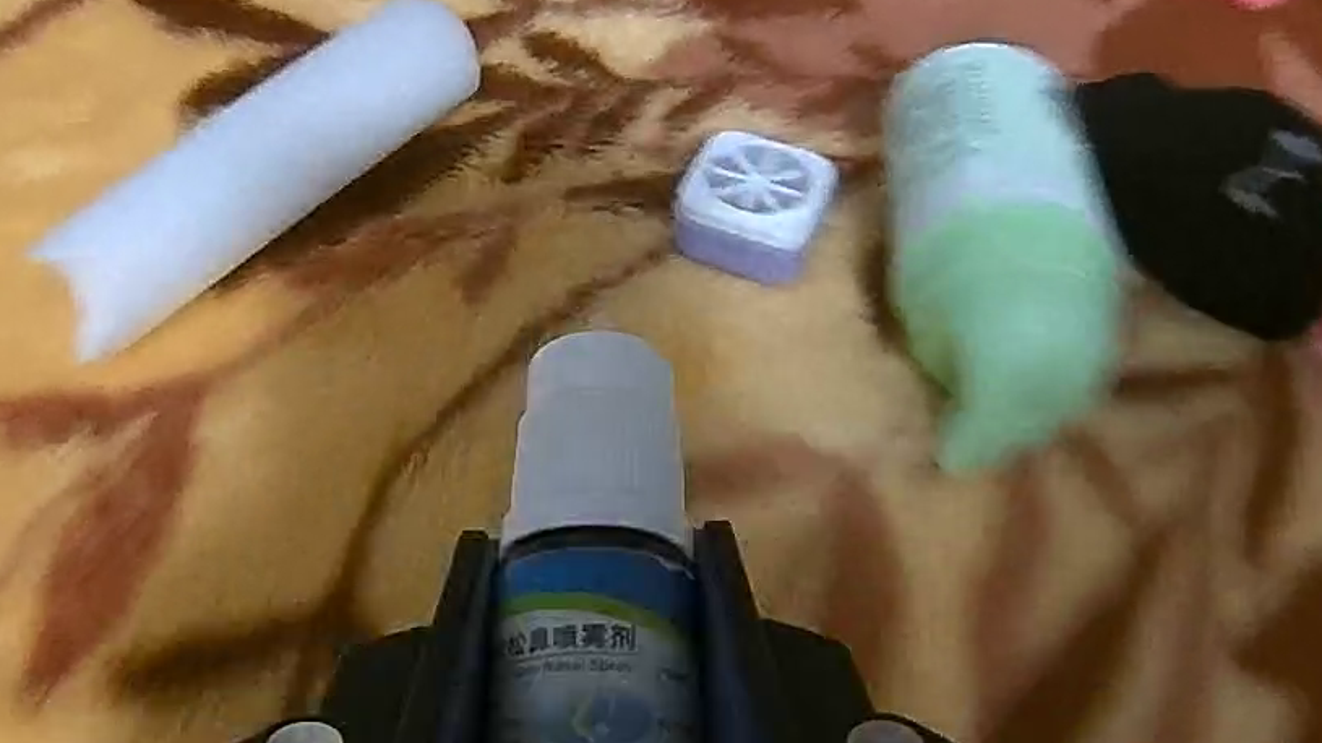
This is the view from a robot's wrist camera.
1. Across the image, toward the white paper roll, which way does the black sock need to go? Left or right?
left
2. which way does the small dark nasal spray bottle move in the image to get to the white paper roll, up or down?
up
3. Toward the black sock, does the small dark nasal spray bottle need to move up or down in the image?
up
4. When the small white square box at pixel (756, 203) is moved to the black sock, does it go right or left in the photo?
right
